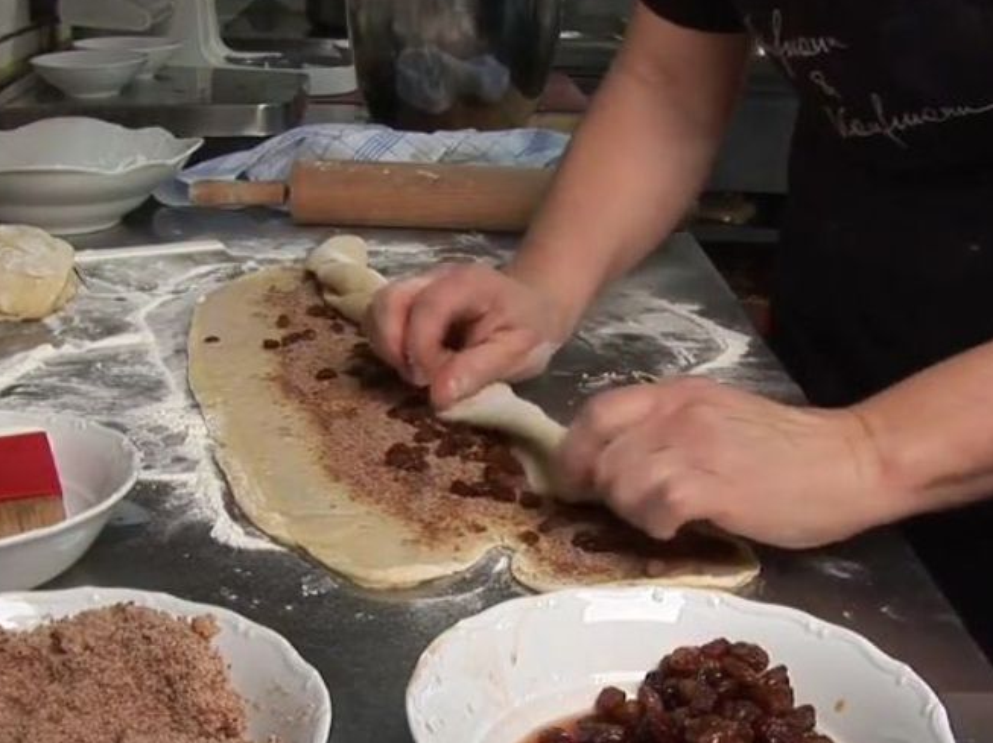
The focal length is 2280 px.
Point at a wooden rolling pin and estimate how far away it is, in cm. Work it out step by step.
Location: (391, 196)
Edge pixels: (189, 193), (543, 196)
Span in pixels = √((543 − 189)² + (196 − 193)²) = 354 px
Actual span ≈ 30.6 cm
Depth = focal length × actual span / span in pixels = 2280 × 30.6 / 354 = 197.1 cm
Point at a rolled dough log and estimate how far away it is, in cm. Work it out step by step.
Location: (473, 409)
Edge pixels: (315, 249), (590, 500)
Span in pixels = √((590 − 315)² + (500 − 249)²) = 372 px
Actual span ≈ 24.8 cm
Depth = focal length × actual span / span in pixels = 2280 × 24.8 / 372 = 152.0 cm
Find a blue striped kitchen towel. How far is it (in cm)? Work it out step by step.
Location: (367, 151)
Edge pixels: (155, 190), (564, 137)
Span in pixels = √((564 − 155)² + (190 − 137)²) = 412 px
Actual span ≈ 38.1 cm
Depth = focal length × actual span / span in pixels = 2280 × 38.1 / 412 = 210.8 cm
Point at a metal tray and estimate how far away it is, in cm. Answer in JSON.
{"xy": [171, 104], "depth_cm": 218.1}
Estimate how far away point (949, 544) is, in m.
1.550
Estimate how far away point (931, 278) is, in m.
1.561
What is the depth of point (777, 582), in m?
1.364
